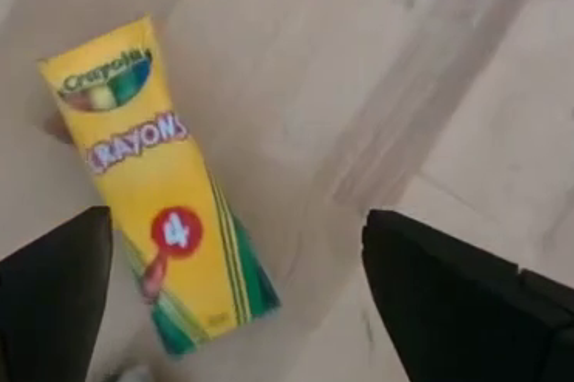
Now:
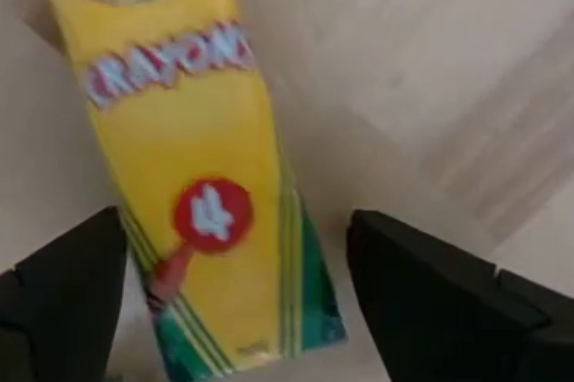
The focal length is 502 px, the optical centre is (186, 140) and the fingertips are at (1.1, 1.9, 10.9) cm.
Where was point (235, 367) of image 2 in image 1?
[210, 335]
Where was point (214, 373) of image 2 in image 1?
[195, 342]
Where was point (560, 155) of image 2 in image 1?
[403, 162]
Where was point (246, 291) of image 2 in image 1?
[207, 281]
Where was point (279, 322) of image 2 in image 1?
[233, 300]
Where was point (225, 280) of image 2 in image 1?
[192, 275]
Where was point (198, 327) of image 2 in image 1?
[180, 310]
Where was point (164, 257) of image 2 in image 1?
[149, 264]
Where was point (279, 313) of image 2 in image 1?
[232, 293]
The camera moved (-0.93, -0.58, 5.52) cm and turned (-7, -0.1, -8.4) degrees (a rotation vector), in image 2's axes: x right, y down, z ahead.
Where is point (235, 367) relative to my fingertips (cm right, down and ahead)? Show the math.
Match in image 1: (210, 335)
Lens distortion: small
Corrected for the turn = (210, 335) rotated by (7, 0.1, 8.4) degrees = (187, 269)
Parallax in y = 269 - 367 = -98 px
Pixels from centre = 269 - 140 = 129 px
Depth = (focal length * move down - pixels from centre * move ahead) / parallax = (502 * (-0.58) - 129 * 5.52) / (-98) = (-291.16 - 712.08) / (-98) = -1003.24 / (-98) = 10.2 cm
Right of the camera = (x - centre x) * depth / focal length = (235 - 186) * 10.2 / 502 = 1.0 cm
Down from the camera = (y - centre y) * depth / focal length = (367 - 140) * 10.2 / 502 = 4.6 cm
Offset = (right, down, depth) - fingertips = (1.0, 4.6, 10.2) - (1.1, 1.9, 10.9) = (-0.1, 2.7, -0.7) cm
Between the fingers? no
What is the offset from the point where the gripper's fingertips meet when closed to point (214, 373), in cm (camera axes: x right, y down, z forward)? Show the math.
Match in image 1: (195, 342)
Lens distortion: small
Corrected for the turn = (195, 342) rotated by (7, 0.1, 8.4) degrees = (171, 273)
Parallax in y = 273 - 373 = -100 px
Pixels from centre = 273 - 140 = 133 px
Depth = (focal length * move down - pixels from centre * move ahead) / parallax = (502 * (-0.58) - 133 * 5.52) / (-100) = (-291.16 - 734.16) / (-100) = -1025.32 / (-100) = 10.3 cm
Right of the camera = (x - centre x) * depth / focal length = (214 - 186) * 10.3 / 502 = 0.6 cm
Down from the camera = (y - centre y) * depth / focal length = (373 - 140) * 10.3 / 502 = 4.8 cm
Offset = (right, down, depth) - fingertips = (0.6, 4.8, 10.3) - (1.1, 1.9, 10.9) = (-0.5, 2.9, -0.6) cm
Between the fingers? no
